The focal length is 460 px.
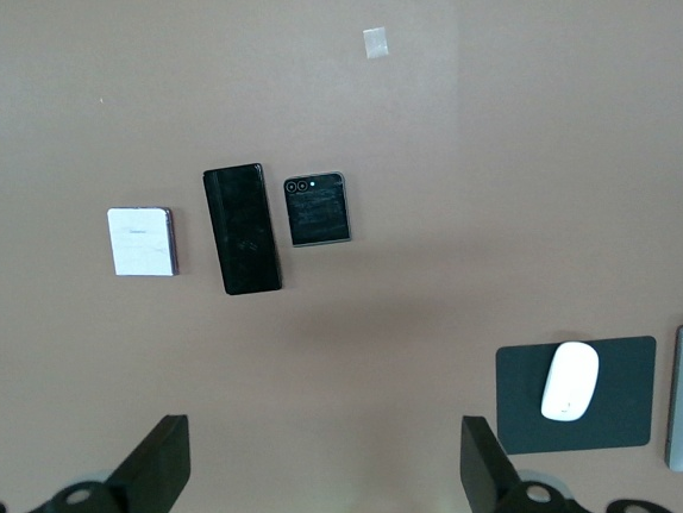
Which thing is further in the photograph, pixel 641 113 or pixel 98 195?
pixel 98 195

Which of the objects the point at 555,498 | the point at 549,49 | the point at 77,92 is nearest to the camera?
the point at 555,498

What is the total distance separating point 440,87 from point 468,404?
407 mm

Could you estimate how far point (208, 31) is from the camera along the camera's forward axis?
20.50 inches

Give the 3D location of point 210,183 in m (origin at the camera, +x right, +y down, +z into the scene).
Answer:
(-0.157, -0.087, 0.556)

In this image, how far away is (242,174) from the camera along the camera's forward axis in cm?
55.0

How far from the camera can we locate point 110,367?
63.0 centimetres

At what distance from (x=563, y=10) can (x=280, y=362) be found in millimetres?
539

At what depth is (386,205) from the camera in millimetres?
558

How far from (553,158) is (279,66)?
1.109ft

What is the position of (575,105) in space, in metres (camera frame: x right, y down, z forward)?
(0.269, -0.174, 0.518)

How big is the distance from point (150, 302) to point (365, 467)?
37.0cm

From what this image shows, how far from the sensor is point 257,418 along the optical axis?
63.8 cm

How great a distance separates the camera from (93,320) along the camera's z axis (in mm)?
616

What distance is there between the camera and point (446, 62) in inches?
20.26

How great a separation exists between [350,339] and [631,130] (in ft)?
1.38

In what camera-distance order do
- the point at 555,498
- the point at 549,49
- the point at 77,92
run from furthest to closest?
the point at 77,92 → the point at 549,49 → the point at 555,498

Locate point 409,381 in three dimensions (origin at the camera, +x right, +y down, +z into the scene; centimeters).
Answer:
(9.1, 16.6, 61.2)

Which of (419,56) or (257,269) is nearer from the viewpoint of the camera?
(419,56)

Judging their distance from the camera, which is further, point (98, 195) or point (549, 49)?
point (98, 195)

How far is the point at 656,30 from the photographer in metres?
0.49

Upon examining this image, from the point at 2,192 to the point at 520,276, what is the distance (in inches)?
25.74

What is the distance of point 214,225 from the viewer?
57.0cm
